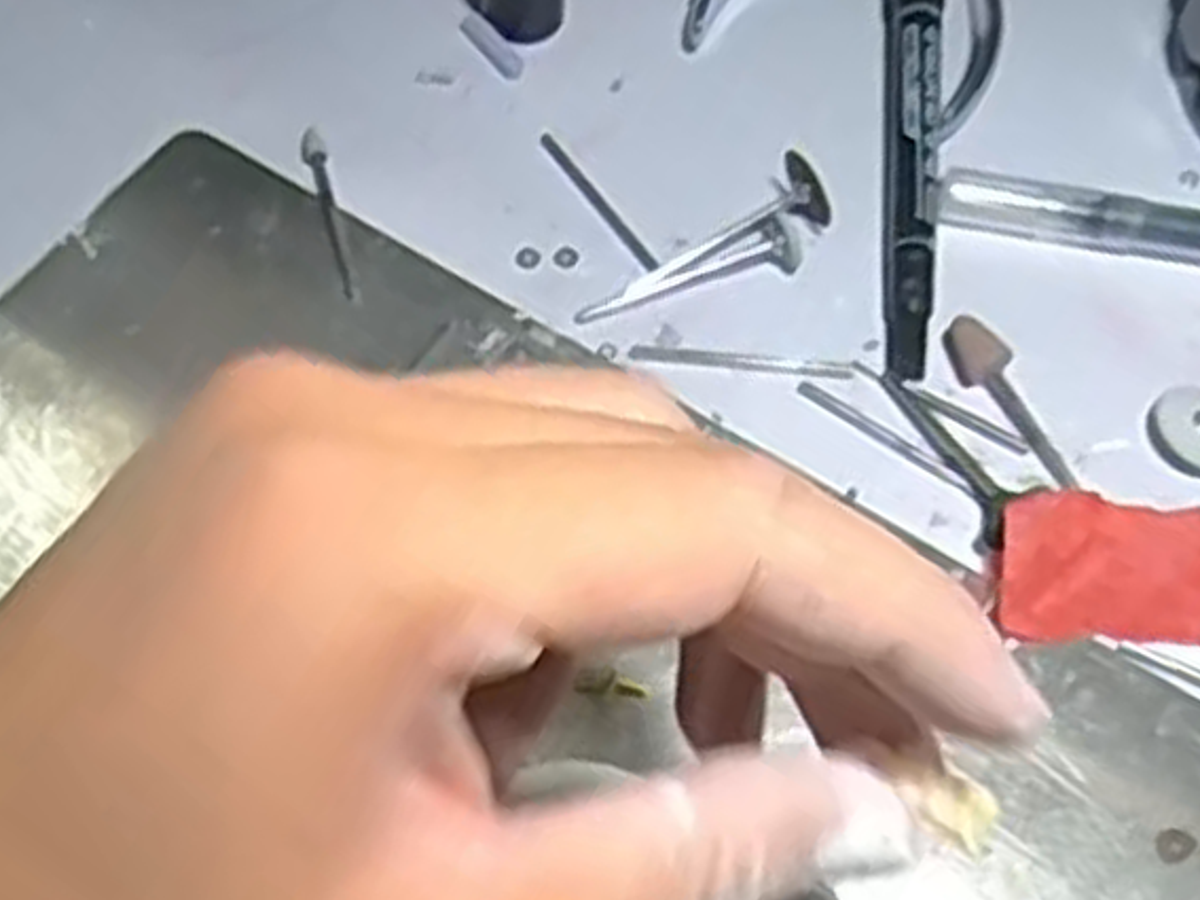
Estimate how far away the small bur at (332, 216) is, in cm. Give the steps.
Edge pixels: (307, 129), (353, 303)
Actual size ~ 3.7 cm
Size in pixels = sqrt((353 - 307)**2 + (303 - 129)**2) = 180 px
Focal length ~ 1490 px
Depth = focal length * actual size / size in pixels = 1490 * 3.7 / 180 = 30.6 cm
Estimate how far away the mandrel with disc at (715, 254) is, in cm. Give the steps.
Edge pixels: (580, 324), (801, 155)
Actual size ~ 5.6 cm
Size in pixels = sqrt((801 - 580)**2 + (324 - 155)**2) = 278 px
Depth = focal length * actual size / size in pixels = 1490 * 5.6 / 278 = 30.0 cm
